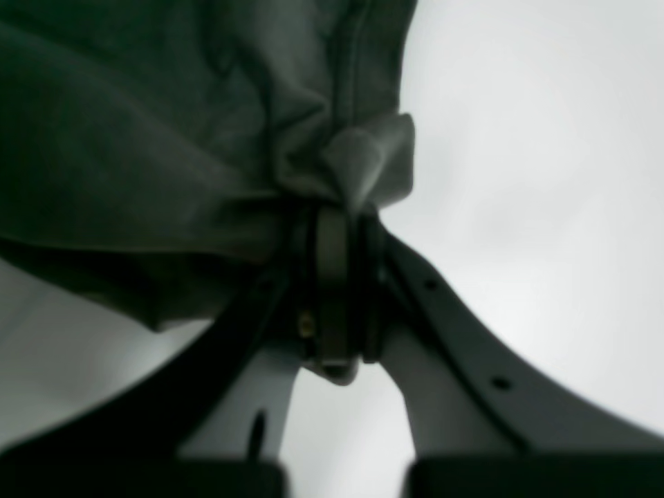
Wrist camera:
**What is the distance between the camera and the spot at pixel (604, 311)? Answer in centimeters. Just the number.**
20

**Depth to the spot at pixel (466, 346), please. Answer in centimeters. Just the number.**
6

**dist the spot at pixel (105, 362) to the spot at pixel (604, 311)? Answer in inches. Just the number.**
10

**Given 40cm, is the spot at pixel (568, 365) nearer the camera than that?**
yep

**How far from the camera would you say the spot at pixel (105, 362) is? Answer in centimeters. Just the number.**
16

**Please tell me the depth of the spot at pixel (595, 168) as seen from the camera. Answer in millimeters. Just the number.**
185

